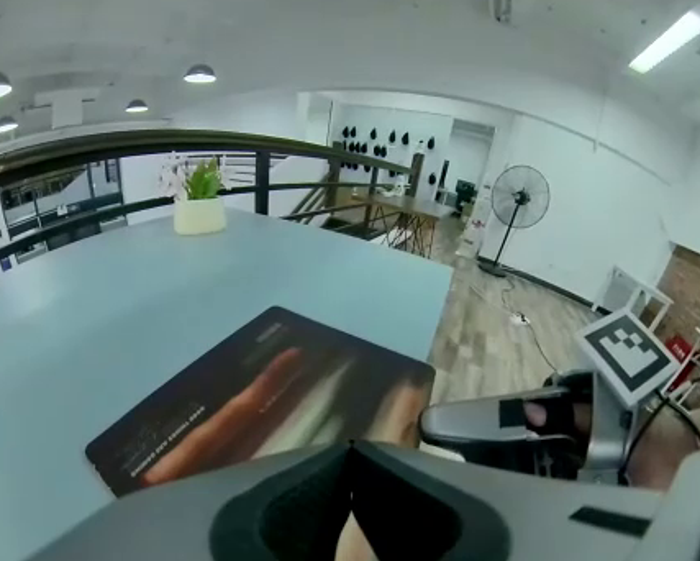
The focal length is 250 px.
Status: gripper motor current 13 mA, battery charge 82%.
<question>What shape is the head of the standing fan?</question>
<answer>Round</answer>
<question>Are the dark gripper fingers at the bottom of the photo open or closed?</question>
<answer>Closed at the tips</answer>
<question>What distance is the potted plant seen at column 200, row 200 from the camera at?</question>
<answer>0.48 meters</answer>
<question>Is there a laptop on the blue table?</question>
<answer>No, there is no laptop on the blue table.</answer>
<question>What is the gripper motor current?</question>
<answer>13 mA</answer>
